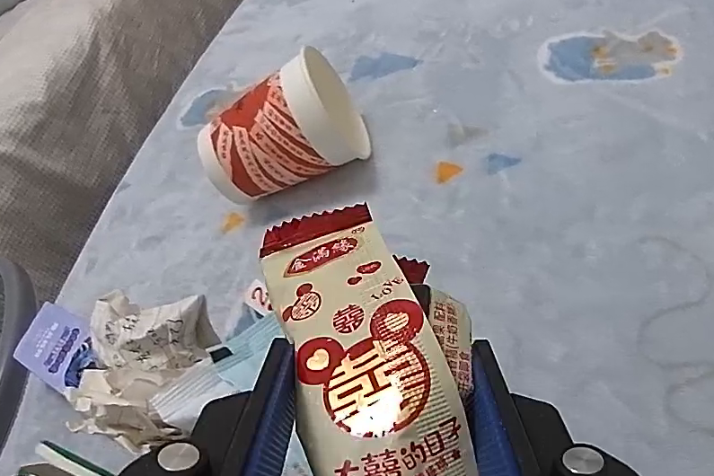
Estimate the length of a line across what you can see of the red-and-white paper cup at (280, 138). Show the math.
Real size ≈ 5.9 cm
Opposite edges: (252, 86), (303, 181)
Apparent size = √((303 − 252)² + (181 − 86)²) = 108 px
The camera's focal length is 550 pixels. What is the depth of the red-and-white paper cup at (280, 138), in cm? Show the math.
Distance from the camera = focal length × real size ÷ apparent size = 550 × 5.9 ÷ 108 = 30.0 cm
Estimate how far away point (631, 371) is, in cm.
18.4
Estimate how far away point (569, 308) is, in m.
0.212
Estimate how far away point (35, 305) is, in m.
0.350
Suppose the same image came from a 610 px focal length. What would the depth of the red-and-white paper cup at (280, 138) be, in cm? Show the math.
Distance from the camera = focal length × real size ÷ apparent size = 610 × 5.9 ÷ 108 = 33.3 cm
